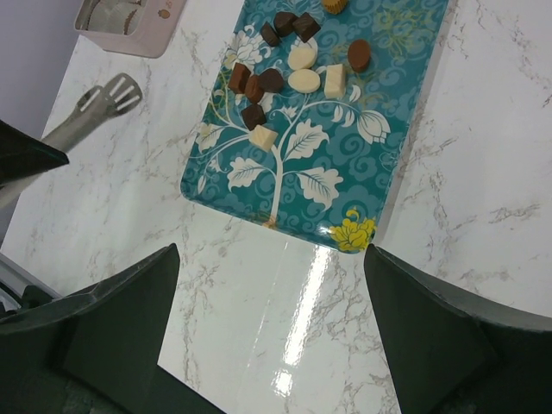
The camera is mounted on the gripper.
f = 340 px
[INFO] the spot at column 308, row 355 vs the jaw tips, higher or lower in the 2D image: lower
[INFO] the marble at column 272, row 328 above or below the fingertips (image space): below
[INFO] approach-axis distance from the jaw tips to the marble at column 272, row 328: 6.0 cm
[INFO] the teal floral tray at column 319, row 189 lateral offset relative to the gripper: right 5.3 cm
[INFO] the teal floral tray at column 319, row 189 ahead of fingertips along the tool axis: 17.9 cm
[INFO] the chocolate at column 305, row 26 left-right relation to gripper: right
